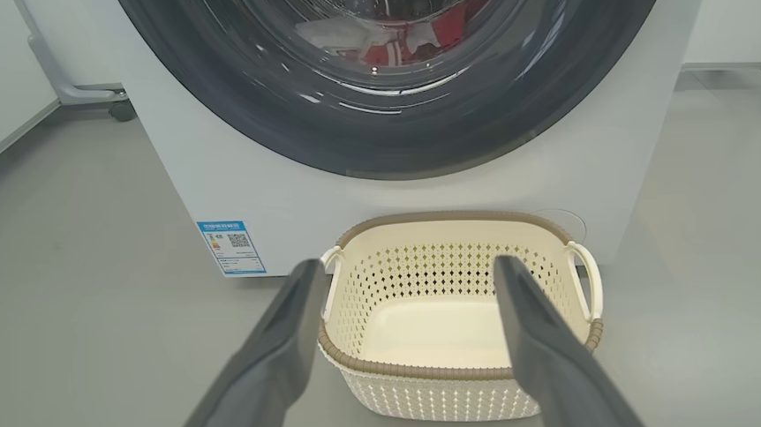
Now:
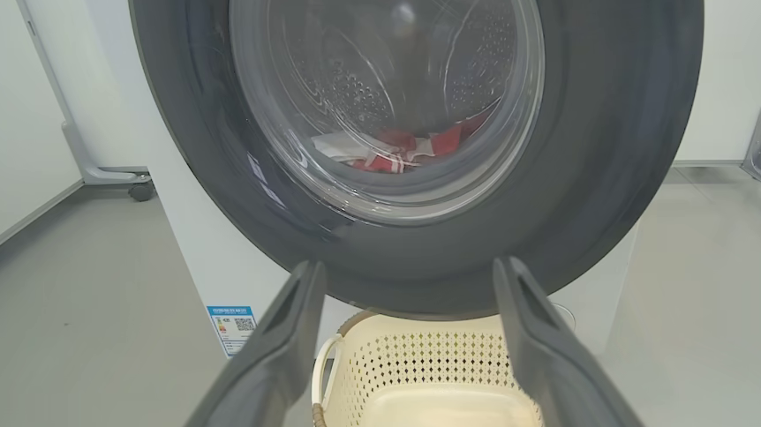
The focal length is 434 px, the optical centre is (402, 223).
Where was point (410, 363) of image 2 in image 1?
[413, 277]
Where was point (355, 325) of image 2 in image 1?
[354, 238]
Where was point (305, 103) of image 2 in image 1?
out of view
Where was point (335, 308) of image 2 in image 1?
[333, 220]
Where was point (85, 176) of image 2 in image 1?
[60, 96]
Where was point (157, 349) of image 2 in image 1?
[153, 269]
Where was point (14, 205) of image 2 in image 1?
out of view
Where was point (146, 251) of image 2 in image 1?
[134, 172]
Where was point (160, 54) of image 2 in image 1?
out of view
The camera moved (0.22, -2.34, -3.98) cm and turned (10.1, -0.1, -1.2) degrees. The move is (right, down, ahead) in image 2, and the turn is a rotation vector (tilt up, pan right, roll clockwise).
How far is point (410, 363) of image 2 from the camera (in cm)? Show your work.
In image 1: (413, 277)
Lens distortion: small
Without the rotation = (413, 277) rotated by (-10.1, 0.1, 1.2) degrees = (412, 358)
Parallax in y = 358 - 363 = -5 px, too small to triangulate
Depth ≈ 61.2 cm
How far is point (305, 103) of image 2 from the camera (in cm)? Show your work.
In image 1: out of view, so can't triangulate
Depth ≈ 49.3 cm
